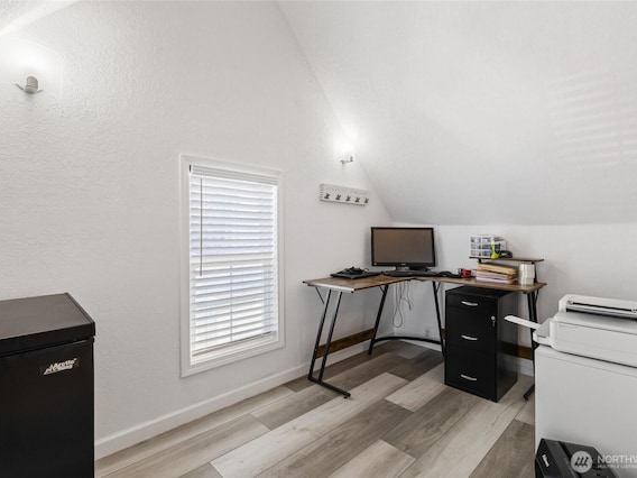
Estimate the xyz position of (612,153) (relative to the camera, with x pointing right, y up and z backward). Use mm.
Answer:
(1938, 566, -2222)

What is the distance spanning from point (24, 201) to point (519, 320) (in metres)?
2.90

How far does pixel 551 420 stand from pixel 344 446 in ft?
3.68

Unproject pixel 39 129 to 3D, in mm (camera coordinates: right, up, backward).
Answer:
(-1421, 557, -1686)

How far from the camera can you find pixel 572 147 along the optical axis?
231cm

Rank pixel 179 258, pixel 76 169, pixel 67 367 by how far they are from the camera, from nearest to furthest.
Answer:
pixel 67 367 → pixel 76 169 → pixel 179 258

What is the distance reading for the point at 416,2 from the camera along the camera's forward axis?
7.27 feet

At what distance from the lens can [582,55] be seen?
1.92 metres

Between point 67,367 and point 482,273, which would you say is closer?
point 67,367

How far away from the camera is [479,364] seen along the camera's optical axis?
2619mm

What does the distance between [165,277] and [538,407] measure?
227 cm

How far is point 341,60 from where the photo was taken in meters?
2.81

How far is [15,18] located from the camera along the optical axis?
135 centimetres

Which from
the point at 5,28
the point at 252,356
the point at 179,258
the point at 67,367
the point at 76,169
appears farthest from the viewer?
the point at 252,356

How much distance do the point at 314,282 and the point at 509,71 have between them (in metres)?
2.05

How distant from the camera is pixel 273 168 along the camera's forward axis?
106 inches

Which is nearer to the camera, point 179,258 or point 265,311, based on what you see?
point 179,258

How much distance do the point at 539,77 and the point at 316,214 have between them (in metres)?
1.88

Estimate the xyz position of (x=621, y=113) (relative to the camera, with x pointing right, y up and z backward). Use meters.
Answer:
(1.83, 0.75, -2.03)

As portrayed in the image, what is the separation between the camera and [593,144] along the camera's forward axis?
2233 millimetres

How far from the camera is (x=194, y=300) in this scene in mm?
2297

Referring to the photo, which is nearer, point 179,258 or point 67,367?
point 67,367

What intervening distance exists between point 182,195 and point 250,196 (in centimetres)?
54
